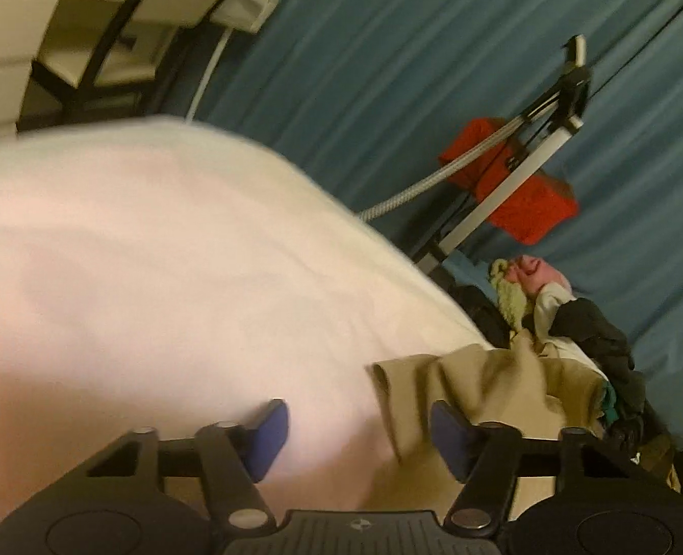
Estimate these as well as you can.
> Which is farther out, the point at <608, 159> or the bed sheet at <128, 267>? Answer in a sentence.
Of the pair the point at <608, 159> and the bed sheet at <128, 267>, the one farther out is the point at <608, 159>.
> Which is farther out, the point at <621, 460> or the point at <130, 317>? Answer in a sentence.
Of the pair the point at <621, 460> and the point at <130, 317>, the one farther out is the point at <130, 317>.
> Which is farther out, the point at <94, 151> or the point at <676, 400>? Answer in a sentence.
Of the pair the point at <94, 151> and the point at <676, 400>, the one farther out is the point at <676, 400>.
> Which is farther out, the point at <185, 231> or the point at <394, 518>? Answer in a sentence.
Of the pair the point at <185, 231> and the point at <394, 518>, the one farther out is the point at <185, 231>.
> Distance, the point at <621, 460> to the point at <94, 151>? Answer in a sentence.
The real-world distance between the point at <621, 460> and the point at <94, 151> is approximately 274 mm.
